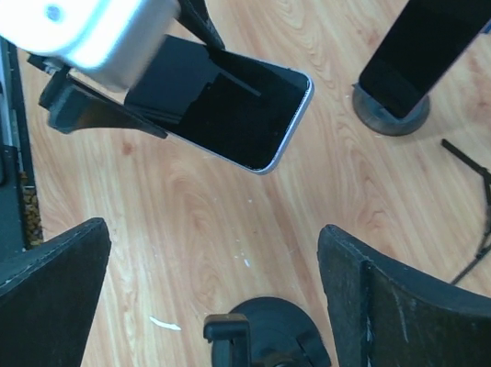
1. What is the distance that the fingertips are from the phone stand seen at 376,116? Roughly is fine.
The gap between the jaw tips and the phone stand seen at 376,116 is about 38 centimetres.
